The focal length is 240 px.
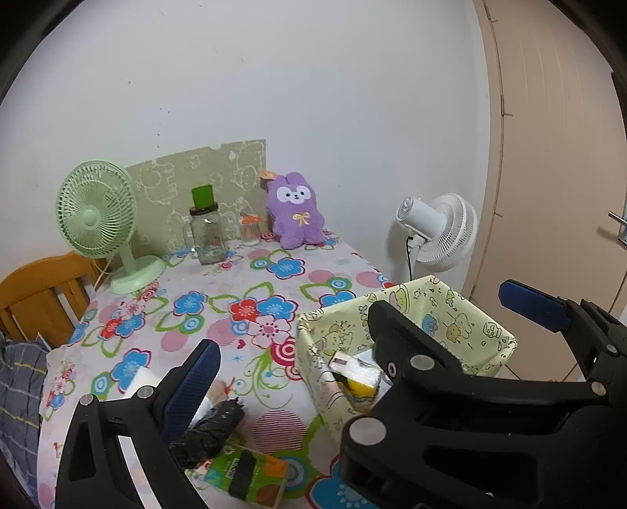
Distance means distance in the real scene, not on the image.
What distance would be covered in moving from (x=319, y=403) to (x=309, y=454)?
62 millimetres

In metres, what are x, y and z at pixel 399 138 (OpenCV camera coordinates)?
(0.298, -0.483, 0.726)

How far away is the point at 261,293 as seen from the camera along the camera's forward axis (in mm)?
451

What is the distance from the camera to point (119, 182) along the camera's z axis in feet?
1.090

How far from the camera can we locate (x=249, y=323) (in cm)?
37.8

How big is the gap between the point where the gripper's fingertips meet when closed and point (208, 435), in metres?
0.160

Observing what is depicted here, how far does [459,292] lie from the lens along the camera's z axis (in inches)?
49.74

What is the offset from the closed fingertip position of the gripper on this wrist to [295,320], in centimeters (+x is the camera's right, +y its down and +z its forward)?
(-3.3, 4.0, 25.5)

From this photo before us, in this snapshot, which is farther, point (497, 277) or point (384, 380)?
point (497, 277)

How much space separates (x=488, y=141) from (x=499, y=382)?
1.364 meters

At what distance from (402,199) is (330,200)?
0.306m

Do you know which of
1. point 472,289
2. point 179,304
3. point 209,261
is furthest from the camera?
point 472,289

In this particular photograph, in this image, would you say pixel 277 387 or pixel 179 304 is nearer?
pixel 277 387

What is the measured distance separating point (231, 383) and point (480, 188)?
1.327 m

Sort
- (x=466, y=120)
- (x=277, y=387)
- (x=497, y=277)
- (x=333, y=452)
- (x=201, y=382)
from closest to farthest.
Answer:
(x=201, y=382) < (x=333, y=452) < (x=277, y=387) < (x=466, y=120) < (x=497, y=277)

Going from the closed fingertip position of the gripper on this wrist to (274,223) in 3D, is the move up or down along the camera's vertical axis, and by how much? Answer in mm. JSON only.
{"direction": "up", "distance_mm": 166}

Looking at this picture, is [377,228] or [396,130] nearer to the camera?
[396,130]

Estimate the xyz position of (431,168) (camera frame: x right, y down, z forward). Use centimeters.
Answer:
(46.9, -42.7, 83.2)

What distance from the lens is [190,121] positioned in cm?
48.8

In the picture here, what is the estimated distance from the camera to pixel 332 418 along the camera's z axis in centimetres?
17.8

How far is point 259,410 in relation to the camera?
0.246 m

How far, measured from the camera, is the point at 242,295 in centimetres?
44.4

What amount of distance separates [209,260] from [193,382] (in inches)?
20.46

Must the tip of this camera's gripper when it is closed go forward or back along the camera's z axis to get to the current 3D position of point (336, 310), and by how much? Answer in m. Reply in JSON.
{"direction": "forward", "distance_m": 0.124}

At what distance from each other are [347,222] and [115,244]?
705 millimetres

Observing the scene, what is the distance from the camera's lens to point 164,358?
0.304 metres

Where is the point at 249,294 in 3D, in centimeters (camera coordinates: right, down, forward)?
(-12.7, 4.0, 44.9)
